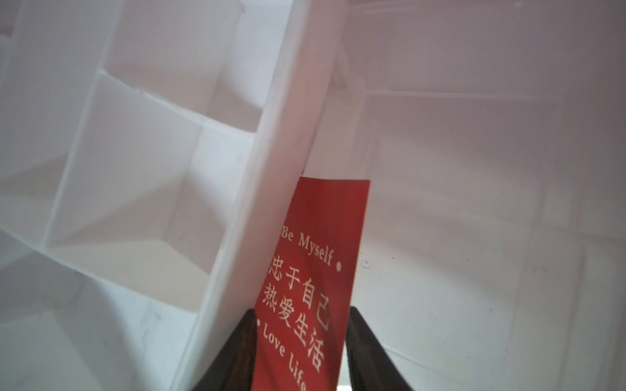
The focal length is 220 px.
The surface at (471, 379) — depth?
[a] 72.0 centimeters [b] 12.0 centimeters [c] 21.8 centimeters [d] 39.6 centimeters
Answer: c
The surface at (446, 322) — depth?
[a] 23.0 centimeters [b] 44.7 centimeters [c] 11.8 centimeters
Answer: a
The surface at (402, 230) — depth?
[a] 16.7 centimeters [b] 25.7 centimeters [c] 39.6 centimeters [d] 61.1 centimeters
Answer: b
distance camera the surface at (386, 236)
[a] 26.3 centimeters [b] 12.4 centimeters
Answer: a
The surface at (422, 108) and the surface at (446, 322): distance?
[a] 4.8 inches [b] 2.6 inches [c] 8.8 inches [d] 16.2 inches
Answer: c
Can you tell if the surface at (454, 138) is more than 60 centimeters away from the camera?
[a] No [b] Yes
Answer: a
